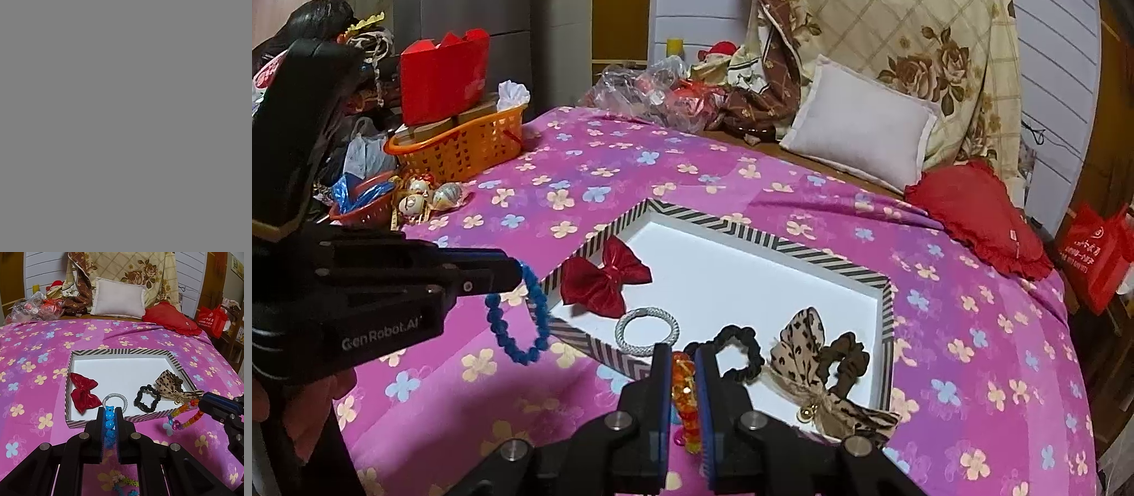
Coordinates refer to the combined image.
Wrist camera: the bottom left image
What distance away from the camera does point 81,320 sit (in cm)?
65.0

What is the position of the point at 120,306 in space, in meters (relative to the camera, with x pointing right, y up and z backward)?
(0.000, 0.491, -0.833)

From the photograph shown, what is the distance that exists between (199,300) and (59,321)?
1.365 metres

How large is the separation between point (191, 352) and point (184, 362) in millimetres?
129

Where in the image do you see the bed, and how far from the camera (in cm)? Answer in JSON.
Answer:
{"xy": [27, 355], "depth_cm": 37.3}

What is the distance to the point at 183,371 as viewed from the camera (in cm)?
36.1

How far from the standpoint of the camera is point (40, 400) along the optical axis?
257 mm

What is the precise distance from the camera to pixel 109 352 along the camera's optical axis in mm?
389

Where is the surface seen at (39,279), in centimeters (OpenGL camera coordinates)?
(-71.4, 87.4, -72.7)

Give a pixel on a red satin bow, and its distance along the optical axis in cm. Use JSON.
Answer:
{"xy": [84, 391], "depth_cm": 26.7}

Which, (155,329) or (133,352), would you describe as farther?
(155,329)

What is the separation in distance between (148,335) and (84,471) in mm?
584

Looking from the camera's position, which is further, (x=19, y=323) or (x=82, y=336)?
(x=19, y=323)

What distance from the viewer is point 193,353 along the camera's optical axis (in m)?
0.539

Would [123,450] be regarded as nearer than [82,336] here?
Yes

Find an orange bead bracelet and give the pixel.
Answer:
(186, 413)

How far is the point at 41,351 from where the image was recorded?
39.8cm

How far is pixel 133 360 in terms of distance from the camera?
41.3 cm

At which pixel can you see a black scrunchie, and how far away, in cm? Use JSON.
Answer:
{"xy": [147, 399], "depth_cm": 30.5}

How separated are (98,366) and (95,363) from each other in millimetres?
16

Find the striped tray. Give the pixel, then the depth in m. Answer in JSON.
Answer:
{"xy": [121, 352], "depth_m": 0.398}

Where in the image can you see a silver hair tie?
(115, 401)

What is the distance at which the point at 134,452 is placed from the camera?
6.8cm
